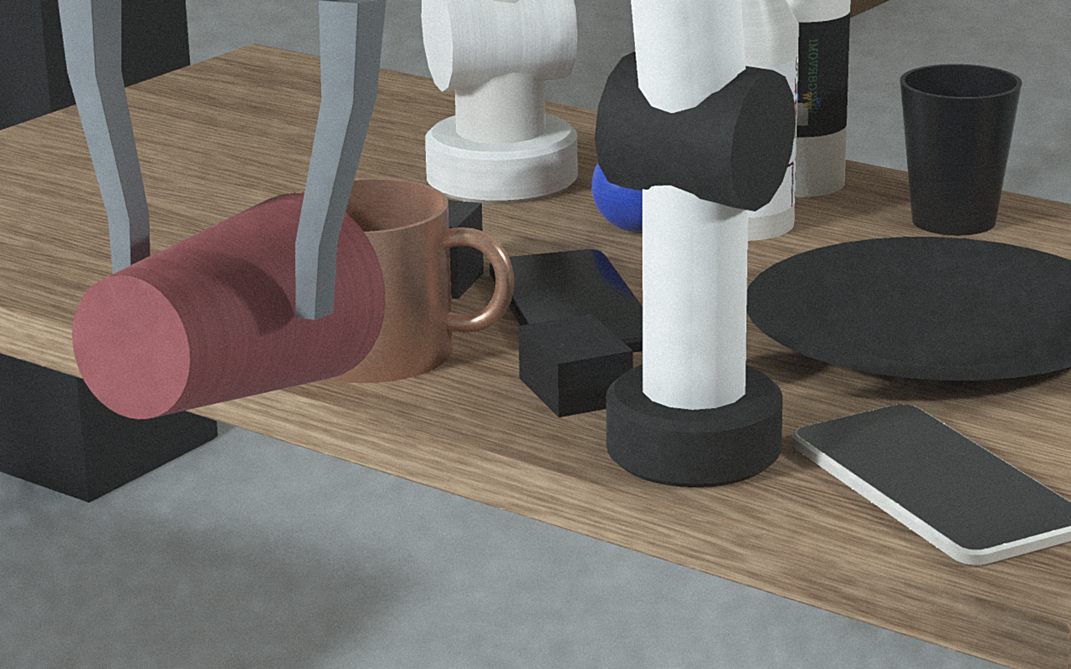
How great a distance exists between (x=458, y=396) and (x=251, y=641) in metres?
1.327

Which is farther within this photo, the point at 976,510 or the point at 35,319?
the point at 35,319

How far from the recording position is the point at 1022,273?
1.423 m

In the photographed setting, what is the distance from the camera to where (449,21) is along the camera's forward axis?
1.539 m

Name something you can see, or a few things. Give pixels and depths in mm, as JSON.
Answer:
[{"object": "cup", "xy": [957, 144], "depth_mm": 1484}]

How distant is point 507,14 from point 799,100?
19.1 centimetres

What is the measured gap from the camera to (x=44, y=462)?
9.519 ft

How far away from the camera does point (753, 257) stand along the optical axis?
1.485m

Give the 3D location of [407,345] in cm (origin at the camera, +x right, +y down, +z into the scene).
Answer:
(-6.8, 0.6, 132.0)

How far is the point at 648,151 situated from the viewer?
3.769ft

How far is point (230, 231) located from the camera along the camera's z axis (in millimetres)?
877

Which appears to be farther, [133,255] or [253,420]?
[253,420]

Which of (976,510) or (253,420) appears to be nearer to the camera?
(976,510)

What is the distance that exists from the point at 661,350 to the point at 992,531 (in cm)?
18.0

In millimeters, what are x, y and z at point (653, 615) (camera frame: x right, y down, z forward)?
(124, 295, 2610)

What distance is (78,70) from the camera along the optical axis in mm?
881

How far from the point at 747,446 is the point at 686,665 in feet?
4.430

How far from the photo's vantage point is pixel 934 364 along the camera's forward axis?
4.334 feet
